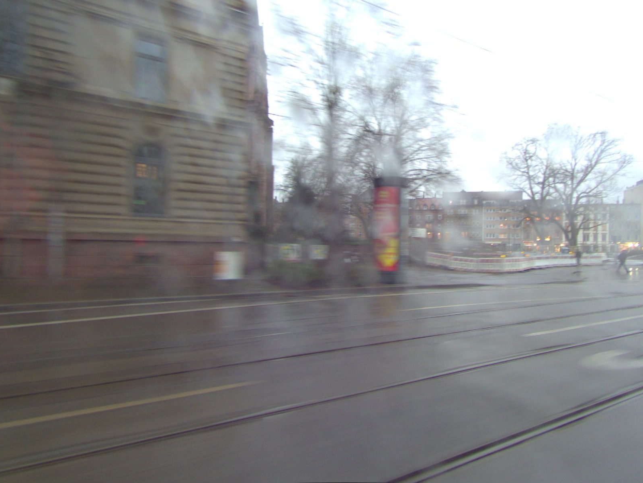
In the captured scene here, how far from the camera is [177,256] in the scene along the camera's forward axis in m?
17.6

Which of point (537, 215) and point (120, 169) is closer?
point (120, 169)

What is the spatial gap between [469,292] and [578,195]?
1809 inches

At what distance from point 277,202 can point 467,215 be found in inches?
590

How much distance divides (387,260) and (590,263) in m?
35.1

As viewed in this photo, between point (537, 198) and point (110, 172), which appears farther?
point (537, 198)

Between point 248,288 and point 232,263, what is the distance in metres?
1.62

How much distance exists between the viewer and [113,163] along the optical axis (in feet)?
54.5

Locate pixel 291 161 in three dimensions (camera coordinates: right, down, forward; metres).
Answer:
(-1.85, -4.83, 25.01)

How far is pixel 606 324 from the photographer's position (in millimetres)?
7632

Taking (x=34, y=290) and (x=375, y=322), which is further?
(x=375, y=322)

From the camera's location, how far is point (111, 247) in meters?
16.5

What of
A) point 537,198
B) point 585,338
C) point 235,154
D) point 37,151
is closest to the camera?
point 585,338

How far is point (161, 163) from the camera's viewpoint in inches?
700

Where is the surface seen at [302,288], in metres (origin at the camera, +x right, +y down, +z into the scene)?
(-0.62, 1.58, 13.80)

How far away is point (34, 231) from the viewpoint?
50.6 ft

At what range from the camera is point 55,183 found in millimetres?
15158

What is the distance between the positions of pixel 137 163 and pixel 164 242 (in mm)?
3398

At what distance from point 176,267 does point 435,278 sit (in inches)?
828

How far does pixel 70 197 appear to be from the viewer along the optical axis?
15.9 metres

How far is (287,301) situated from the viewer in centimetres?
1415

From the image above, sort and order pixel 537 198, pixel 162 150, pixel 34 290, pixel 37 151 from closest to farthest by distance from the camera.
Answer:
pixel 34 290 < pixel 37 151 < pixel 162 150 < pixel 537 198

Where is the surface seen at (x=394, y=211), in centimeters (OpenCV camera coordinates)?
(309, -121, 1663)
